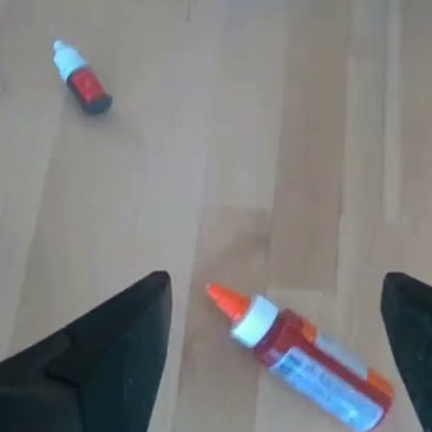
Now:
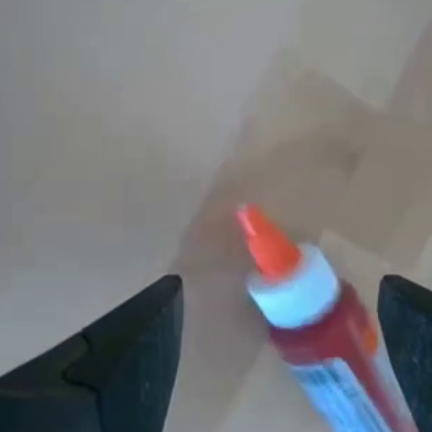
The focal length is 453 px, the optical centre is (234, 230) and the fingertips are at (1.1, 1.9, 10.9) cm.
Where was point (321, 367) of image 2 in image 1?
[285, 358]
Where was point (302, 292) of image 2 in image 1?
[256, 319]
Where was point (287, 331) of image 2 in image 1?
[258, 346]
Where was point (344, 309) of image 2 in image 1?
[284, 319]
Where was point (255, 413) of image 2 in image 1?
[271, 417]
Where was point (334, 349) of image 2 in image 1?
[287, 343]
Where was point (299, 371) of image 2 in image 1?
[276, 369]
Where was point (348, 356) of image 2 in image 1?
[297, 343]
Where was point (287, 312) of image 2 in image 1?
[254, 335]
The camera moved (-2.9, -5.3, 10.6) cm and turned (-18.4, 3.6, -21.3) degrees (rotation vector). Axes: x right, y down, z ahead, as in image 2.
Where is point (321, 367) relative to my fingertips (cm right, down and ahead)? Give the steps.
Same point in image 1: (285, 358)
Lens distortion: small
Without the rotation = (285, 358) rotated by (18.4, -3.6, 21.3) degrees = (234, 216)
Parallax in y = 216 − 367 = -151 px
Pixels from centre = 216 − 230 = -14 px
Depth = (focal length × move down − pixels from centre × move ahead) / parallax = (453 × (-5.3) − (-14) × 10.6) / (-151) = (-2400.9 − (-148.4)) / (-151) = -2252.5 / (-151) = 14.9 cm
Right of the camera = (x − centre x) × depth / focal length = (321 − 234) × 14.9 / 453 = 2.9 cm
Down from the camera = (y − centre y) × depth / focal length = (367 − 230) × 14.9 / 453 = 4.5 cm
From the fingertips = (right, down, depth) − fingertips = (2.9, 4.5, 14.9) − (1.1, 1.9, 10.9) = (1.8, 2.6, 4.0) cm
Between the fingers? no
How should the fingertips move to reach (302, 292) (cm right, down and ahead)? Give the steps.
Same point in image 1: (256, 319)
Lens distortion: small
Without the rotation = (256, 319) rotated by (18.4, -3.6, 21.3) degrees = (221, 172)
Parallax in y = 172 − 292 = -120 px
Pixels from centre = 172 − 230 = -58 px
Depth = (focal length × move down − pixels from centre × move ahead) / parallax = (453 × (-5.3) − (-58) × 10.6) / (-120) = (-2400.9 − (-614.8)) / (-120) = -1786.1 / (-120) = 14.9 cm
Right of the camera = (x − centre x) × depth / focal length = (302 − 234) × 14.9 / 453 = 2.2 cm
Down from the camera = (y − centre y) × depth / focal length = (292 − 230) × 14.9 / 453 = 2.0 cm
From the fingertips = (right, down, depth) − fingertips = (2.2, 2.0, 14.9) − (1.1, 1.9, 10.9) = (1.1, 0.1, 4.0) cm
Between the fingers? no
